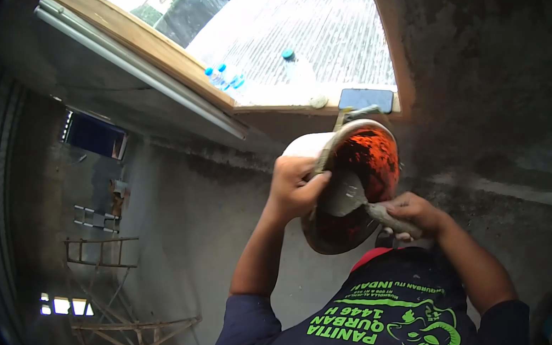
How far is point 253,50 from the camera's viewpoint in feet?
8.003

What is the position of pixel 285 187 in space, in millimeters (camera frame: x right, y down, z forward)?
(14, 23, 330)

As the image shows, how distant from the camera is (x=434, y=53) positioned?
254mm

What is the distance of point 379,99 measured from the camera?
1.994ft

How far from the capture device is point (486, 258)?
0.241m

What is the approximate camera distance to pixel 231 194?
2.025 metres

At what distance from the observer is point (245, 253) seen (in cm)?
39.4

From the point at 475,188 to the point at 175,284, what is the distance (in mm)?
3026

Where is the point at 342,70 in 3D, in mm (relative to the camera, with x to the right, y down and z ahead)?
(561, -885, 1673)

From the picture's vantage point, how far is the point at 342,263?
141.7 cm

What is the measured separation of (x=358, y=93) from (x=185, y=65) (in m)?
0.609

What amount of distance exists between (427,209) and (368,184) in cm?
20.9

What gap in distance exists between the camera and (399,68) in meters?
0.343

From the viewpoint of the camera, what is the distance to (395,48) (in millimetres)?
295

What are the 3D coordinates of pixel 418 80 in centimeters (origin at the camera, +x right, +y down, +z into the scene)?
(28.6, -18.8, 34.7)

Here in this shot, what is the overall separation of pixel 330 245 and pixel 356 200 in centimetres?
11.8
